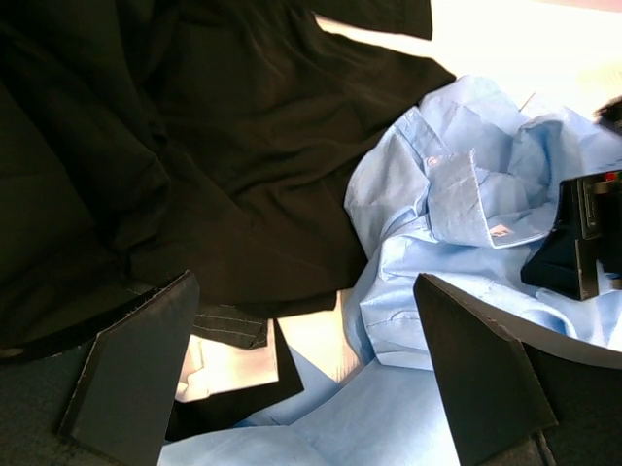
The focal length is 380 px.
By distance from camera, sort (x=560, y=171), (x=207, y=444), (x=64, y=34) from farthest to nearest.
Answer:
(x=560, y=171)
(x=207, y=444)
(x=64, y=34)

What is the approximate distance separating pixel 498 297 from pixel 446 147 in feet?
0.620

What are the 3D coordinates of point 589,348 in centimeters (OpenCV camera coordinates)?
(5.8, 2.3, 7.8)

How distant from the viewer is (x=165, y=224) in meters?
0.314

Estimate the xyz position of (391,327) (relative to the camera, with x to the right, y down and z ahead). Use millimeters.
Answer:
(66, 77, 318)

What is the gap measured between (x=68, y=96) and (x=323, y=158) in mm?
258

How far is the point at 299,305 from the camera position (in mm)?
341

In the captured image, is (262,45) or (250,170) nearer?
(250,170)

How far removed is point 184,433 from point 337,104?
1.108 ft

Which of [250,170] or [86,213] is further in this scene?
[250,170]

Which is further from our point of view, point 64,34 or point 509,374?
point 64,34

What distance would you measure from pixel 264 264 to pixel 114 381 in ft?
0.808

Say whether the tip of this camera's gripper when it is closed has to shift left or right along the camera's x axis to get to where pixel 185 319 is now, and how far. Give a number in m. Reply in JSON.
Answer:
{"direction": "left", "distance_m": 0.043}

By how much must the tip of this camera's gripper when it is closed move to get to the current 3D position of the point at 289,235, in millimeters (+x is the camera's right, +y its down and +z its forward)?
(-20, -20, 205)

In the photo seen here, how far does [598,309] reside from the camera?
11.97 inches

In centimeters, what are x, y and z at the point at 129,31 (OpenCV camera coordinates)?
(-9.0, -10.1, 18.5)

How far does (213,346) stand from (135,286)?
0.260ft

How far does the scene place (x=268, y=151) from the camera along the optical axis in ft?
1.187

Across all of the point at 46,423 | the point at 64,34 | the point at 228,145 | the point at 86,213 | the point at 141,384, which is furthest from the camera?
the point at 228,145

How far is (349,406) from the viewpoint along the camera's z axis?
29.2 cm

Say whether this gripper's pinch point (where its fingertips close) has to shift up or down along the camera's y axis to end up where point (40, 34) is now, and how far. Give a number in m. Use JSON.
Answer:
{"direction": "up", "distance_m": 0.087}

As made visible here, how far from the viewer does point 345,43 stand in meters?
0.496

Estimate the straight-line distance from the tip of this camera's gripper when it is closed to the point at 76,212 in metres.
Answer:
0.136

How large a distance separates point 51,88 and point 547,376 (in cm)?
18.2

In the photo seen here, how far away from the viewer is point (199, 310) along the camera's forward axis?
0.315 metres

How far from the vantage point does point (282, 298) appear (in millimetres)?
331

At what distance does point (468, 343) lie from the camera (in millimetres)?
103
